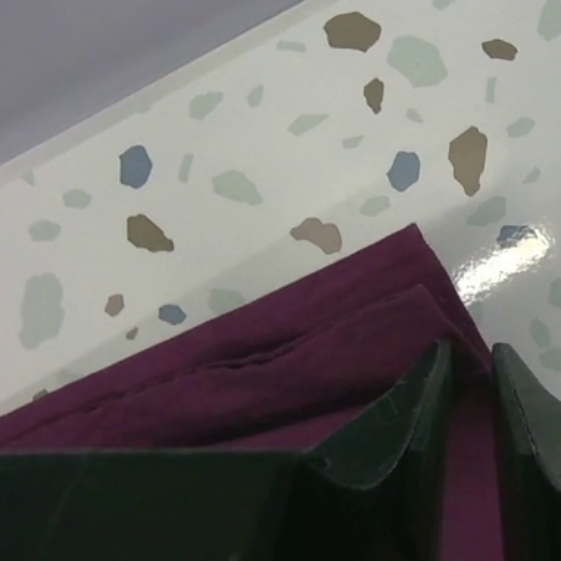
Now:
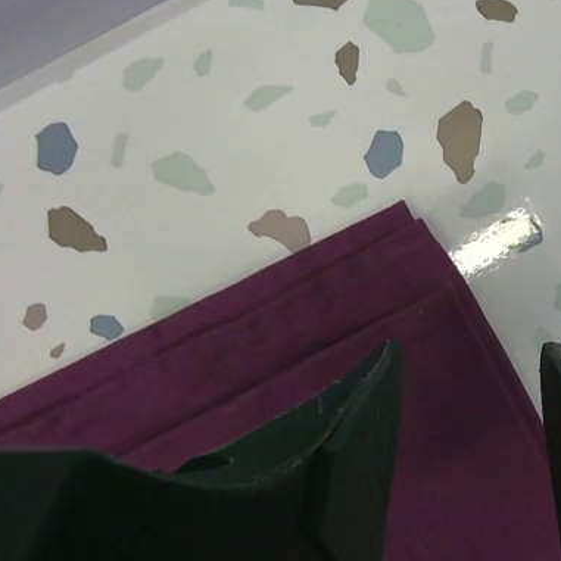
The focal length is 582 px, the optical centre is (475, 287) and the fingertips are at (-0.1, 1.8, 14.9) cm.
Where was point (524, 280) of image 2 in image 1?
[522, 279]
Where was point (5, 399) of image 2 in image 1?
[92, 375]
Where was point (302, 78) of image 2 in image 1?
[336, 108]
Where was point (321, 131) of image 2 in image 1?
[351, 152]
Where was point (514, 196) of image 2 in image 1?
[514, 207]
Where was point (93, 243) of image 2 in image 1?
[163, 245]
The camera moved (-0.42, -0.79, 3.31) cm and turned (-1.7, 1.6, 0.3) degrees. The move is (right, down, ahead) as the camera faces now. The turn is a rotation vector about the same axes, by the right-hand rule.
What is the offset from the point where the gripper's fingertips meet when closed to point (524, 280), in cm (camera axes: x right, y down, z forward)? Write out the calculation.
In image 1: (522, 279)
Lens distortion: small
Corrected for the turn = (522, 279) rotated by (1.7, -1.6, -0.3) degrees = (506, 262)
Shift in x = 506 - 524 = -18 px
Pixels from centre = 506 - 475 = 31 px
Depth = (focal length * move right - pixels from centre * move ahead) / shift = (582 * (-0.42) - 31 * 3.31) / (-18) = (-244.44 - 102.61) / (-18) = -347.05 / (-18) = 19.3 cm
Right of the camera = (x - centre x) * depth / focal length = (524 - 475) * 19.3 / 582 = 1.6 cm
Down from the camera = (y - centre y) * depth / focal length = (280 - 287) * 19.3 / 582 = -0.2 cm
Offset = (right, down, depth) - fingertips = (1.6, -0.2, 19.3) - (-0.1, 1.8, 14.9) = (1.7, -2.0, 4.4) cm
Is that point where the fingertips would close? no
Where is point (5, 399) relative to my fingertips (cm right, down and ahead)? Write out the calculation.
In image 1: (92, 375)
Lens distortion: small
Corrected for the turn = (92, 375) rotated by (1.7, -1.6, -0.3) degrees = (70, 361)
Shift in x = 70 - 5 = 65 px
Pixels from centre = 70 - 475 = -405 px
Depth = (focal length * move right - pixels from centre * move ahead) / shift = (582 * (-0.42) - (-405) * 3.31) / 65 = (-244.44 - (-1340.55)) / 65 = 1096.11 / 65 = 16.9 cm
Right of the camera: about -13.9 cm
Down from the camera: about 3.3 cm
Offset = (right, down, depth) - fingertips = (-13.9, 3.3, 16.9) - (-0.1, 1.8, 14.9) = (-13.8, 1.5, 2.0) cm
Is that point where the fingertips would close? no
